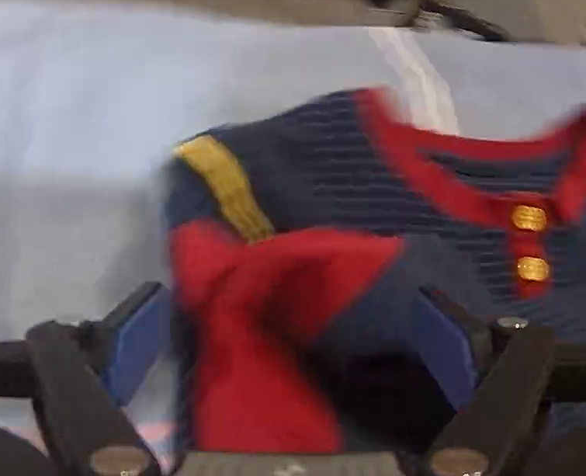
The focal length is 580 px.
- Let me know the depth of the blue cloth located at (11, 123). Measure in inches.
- 10.7 in.
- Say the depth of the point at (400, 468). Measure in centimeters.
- 6.5 cm.
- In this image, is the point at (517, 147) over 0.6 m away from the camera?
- No.
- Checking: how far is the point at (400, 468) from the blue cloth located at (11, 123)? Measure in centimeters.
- 27.4 cm.
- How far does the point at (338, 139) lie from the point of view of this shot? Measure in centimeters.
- 30.6 cm.
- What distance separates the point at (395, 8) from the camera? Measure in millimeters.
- 1251 mm.
